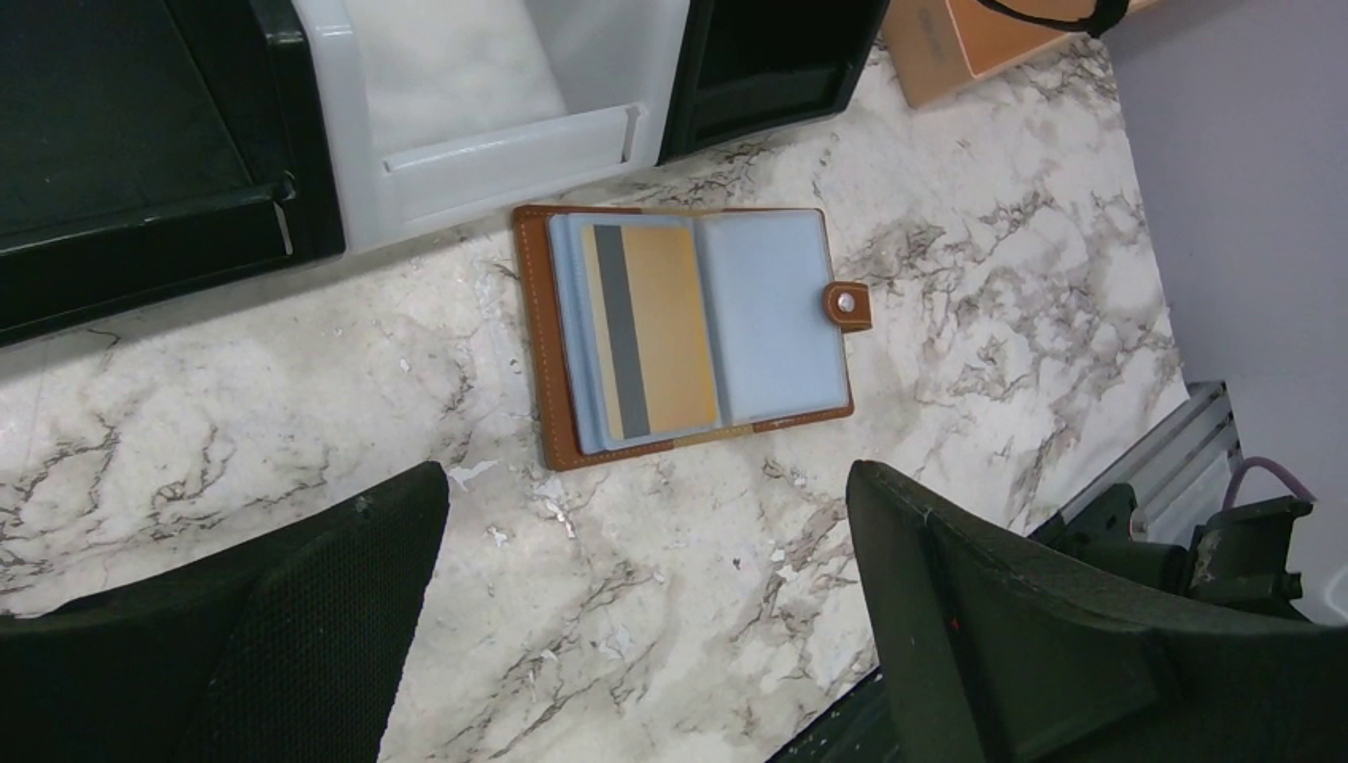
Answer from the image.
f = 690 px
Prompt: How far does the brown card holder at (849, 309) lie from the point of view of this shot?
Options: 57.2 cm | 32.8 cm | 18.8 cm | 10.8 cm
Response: 32.8 cm

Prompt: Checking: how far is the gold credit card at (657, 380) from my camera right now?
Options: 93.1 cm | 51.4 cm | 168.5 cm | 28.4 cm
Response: 28.4 cm

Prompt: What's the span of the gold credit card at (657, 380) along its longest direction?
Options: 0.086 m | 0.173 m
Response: 0.086 m

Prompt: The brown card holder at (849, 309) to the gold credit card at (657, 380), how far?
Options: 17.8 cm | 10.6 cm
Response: 10.6 cm

